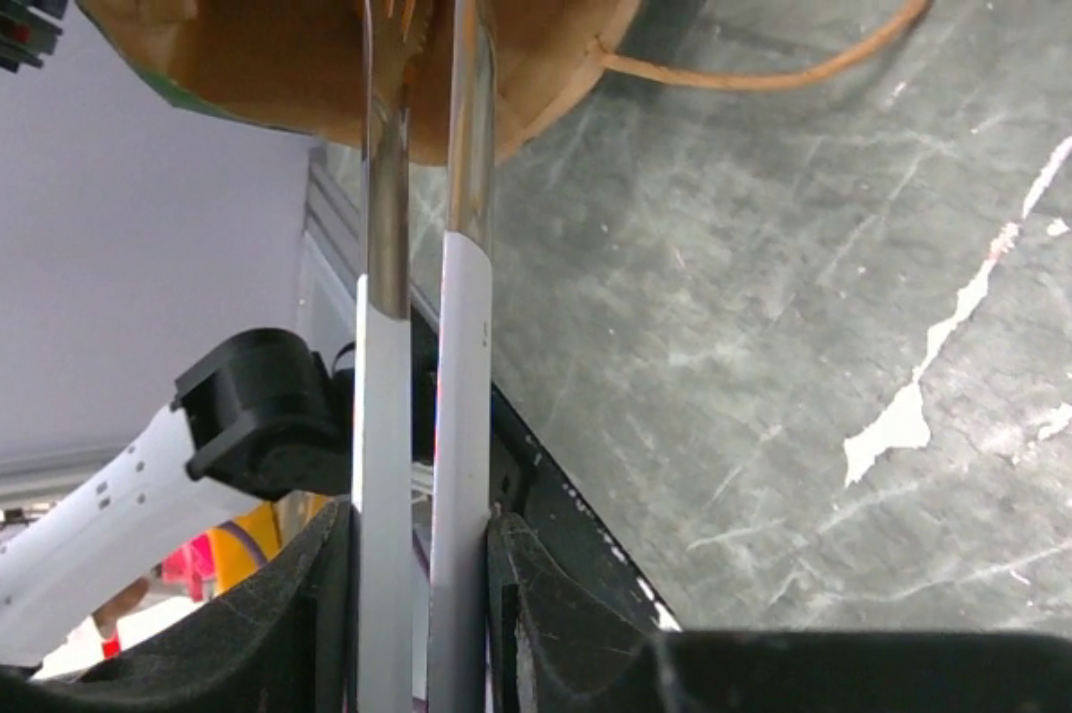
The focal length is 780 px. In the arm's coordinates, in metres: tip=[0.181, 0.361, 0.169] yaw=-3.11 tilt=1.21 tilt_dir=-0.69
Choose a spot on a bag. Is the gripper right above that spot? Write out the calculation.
Bag: at (251, 61)
Spot straight below the gripper: (940, 441)
Offset right in the picture ≈ -0.171 m
Offset up in the picture ≈ 0.121 m
Picture right, in the arm's axes = (cos(yaw), sin(yaw)) = (cos(-3.11), sin(-3.11)) = (-1.000, -0.032)
Picture up, in the arm's axes = (-sin(yaw), cos(yaw)) = (0.032, -1.000)
Move = offset right × picture right + offset up × picture up = -0.171 × (-1.000, -0.032) + 0.121 × (0.032, -1.000) = (0.175, -0.116) m
New position = tip + move = (0.181, 0.361) + (0.175, -0.116) = (0.356, 0.245) m
Length of the move = √(0.175² + (-0.116)²) = 0.210 m
Lined up (within 0.02 m)? 0.210 ≥ 0.02, so no
